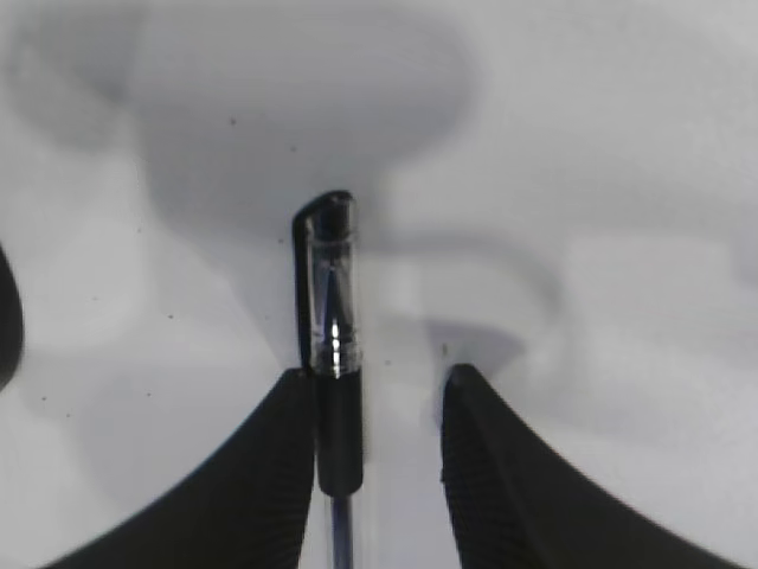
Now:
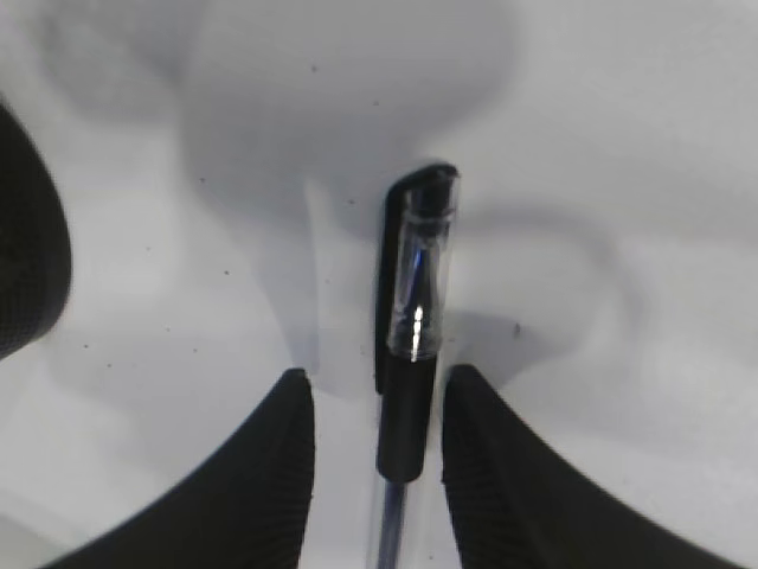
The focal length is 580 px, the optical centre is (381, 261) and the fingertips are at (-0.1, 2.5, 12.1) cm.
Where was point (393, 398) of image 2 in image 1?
[323, 416]
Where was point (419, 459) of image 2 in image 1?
[357, 471]
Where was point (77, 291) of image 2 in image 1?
[30, 346]
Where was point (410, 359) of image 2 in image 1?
[334, 376]
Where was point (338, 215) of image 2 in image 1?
[265, 242]
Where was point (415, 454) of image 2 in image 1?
[351, 467]
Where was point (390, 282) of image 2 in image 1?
[305, 304]
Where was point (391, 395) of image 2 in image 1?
[320, 413]
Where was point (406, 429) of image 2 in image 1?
[340, 444]
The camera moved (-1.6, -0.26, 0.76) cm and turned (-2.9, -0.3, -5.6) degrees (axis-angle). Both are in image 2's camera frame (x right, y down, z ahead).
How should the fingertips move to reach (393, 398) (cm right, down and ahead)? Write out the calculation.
Same point in image 1: (323, 416)
Lens distortion: small
With the camera's turn undone = (323, 416) rotated by (2.9, 0.3, 5.6) degrees = (313, 379)
Disparity in x = 313 − 393 = -80 px
Pixels from centre = 313 − 381 = -68 px
Depth = (focal length × move right − pixels from centre × move ahead) / disparity = (580 × (-1.6) − (-68) × 0.76) / (-80) = (-928 − (-51.68)) / (-80) = -876.32 / (-80) = 11.0 cm
Right of the camera = (x − centre x) × depth / focal length = (393 − 381) × 11.0 / 580 = 0.2 cm
Down from the camera = (y − centre y) × depth / focal length = (398 − 261) × 11.0 / 580 = 2.6 cm
Offset = (right, down, depth) − fingertips = (0.2, 2.6, 11.0) − (-0.1, 2.5, 12.1) = (0.3, 0.1, -1.1) cm
Would the fingertips close on that exact spot? yes
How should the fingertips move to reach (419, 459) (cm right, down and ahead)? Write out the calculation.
Same point in image 1: (357, 471)
Lens distortion: small
With the camera's turn undone = (357, 471) rotated by (2.9, 0.3, 5.6) degrees = (342, 435)
Disparity in x = 342 − 419 = -77 px
Pixels from centre = 342 − 381 = -39 px
Depth = (focal length × move right − pixels from centre × move ahead) / disparity = (580 × (-1.6) − (-39) × 0.76) / (-77) = (-928 − (-29.64)) / (-77) = -898.36 / (-77) = 11.7 cm
Right of the camera = (x − centre x) × depth / focal length = (419 − 381) × 11.7 / 580 = 0.8 cm
Down from the camera = (y − centre y) × depth / focal length = (459 − 261) × 11.7 / 580 = 4.0 cm
Offset = (right, down, depth) − fingertips = (0.8, 4.0, 11.7) − (-0.1, 2.5, 12.1) = (0.9, 1.5, -0.4) cm
Would the fingertips close on that exact spot? maybe
